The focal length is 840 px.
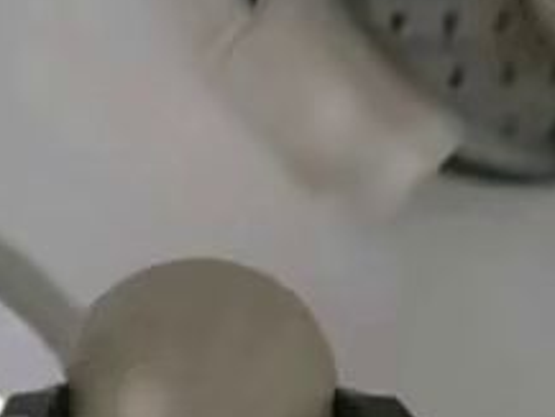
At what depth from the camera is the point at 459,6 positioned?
14.18 inches

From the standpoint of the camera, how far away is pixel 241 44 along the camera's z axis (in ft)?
0.893

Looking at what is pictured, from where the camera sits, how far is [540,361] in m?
0.561

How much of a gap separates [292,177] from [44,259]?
151 millimetres

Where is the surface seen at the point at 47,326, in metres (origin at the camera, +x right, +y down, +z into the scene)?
(-0.127, 0.064, 0.446)

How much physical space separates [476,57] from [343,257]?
0.582ft

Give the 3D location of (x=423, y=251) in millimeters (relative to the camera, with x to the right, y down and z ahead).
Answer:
(86, 27, 528)

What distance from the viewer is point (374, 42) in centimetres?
27.7

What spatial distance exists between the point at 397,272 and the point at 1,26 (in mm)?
272

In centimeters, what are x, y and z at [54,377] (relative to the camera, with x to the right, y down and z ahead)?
(-11.6, 8.8, 42.4)

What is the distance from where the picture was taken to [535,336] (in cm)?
55.9

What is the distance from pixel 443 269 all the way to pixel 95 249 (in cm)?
21.6

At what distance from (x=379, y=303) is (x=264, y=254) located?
0.080 meters

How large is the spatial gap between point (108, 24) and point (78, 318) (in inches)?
6.40

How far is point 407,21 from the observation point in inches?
13.85

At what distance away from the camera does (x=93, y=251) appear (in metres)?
0.454

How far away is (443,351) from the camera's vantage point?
0.536 meters

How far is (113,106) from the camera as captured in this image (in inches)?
17.91
